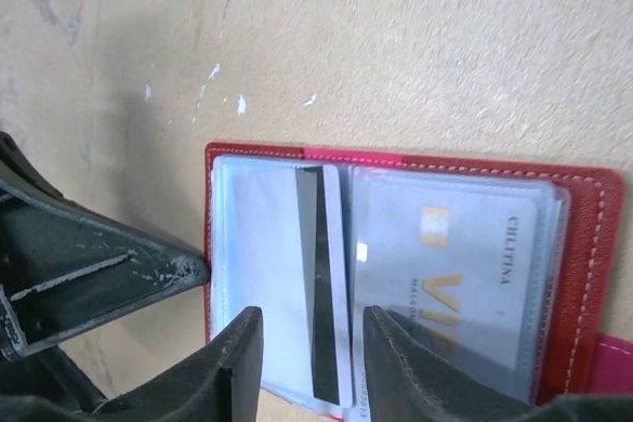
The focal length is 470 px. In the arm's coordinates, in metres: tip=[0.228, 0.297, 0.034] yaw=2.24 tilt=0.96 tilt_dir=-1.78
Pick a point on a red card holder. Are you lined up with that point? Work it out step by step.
Red card holder: pixel (593, 184)
Going straight down, the gripper lands at: (341, 305)
Error right in the picture ≈ 0.071 m
Error up in the picture ≈ 0.042 m
Picture right, in the arm's axes = (cos(yaw), sin(yaw)) = (cos(2.24), sin(2.24)) = (-0.620, 0.784)
Picture up, in the arm's axes = (-sin(yaw), cos(yaw)) = (-0.784, -0.620)
Move = error right * picture right + error up * picture up = 0.071 * (-0.620, 0.784) + 0.042 * (-0.784, -0.620) = (-0.077, 0.030) m
Target = tip + move = (0.228, 0.297) + (-0.077, 0.030) = (0.151, 0.327) m
Distance to move = sqrt((-0.077)^2 + 0.030^2) = 0.083 m
Lined up (within 0.02 m)? 0.083 >= 0.02, so no
